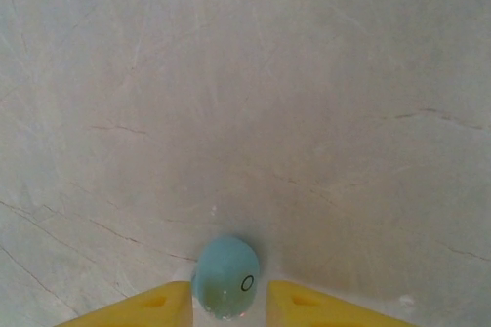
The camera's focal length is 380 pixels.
Planning a pinch grasp: is the light blue earbud narrower than the 3 cm finger gap?
Answer:
yes
Could you estimate how far the light blue earbud is from the camera, in centimetres?
Answer:
about 9.5 cm
